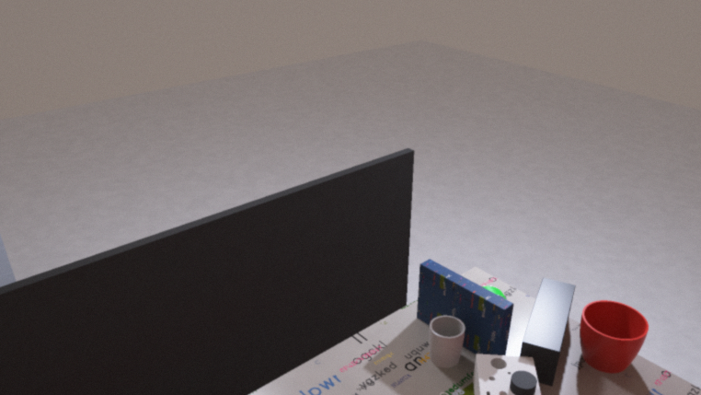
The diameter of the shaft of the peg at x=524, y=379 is 3.9 cm.
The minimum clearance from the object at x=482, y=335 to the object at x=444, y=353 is 1.5 cm.
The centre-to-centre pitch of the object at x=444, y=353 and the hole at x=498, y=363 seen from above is 10.8 cm.
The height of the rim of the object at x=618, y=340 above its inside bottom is 8.2 cm.
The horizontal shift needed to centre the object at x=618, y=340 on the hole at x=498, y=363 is 22.6 cm.
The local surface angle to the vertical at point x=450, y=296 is 0°.
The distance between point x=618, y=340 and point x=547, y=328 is 11.4 cm.
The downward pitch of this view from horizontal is 27°.
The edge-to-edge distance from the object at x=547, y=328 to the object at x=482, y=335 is 2.6 cm.
